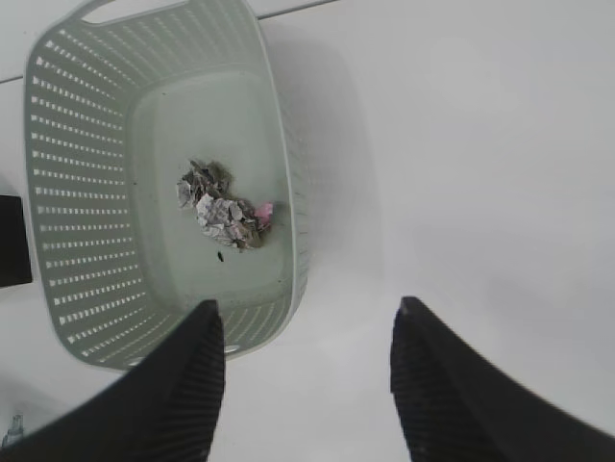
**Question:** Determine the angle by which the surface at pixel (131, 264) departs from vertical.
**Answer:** approximately 16°

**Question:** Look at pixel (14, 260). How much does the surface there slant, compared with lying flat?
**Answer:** approximately 89°

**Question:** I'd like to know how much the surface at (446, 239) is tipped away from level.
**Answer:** approximately 0°

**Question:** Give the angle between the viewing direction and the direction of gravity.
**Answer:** approximately 11°

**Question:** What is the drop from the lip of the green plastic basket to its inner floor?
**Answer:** approximately 0.09 m

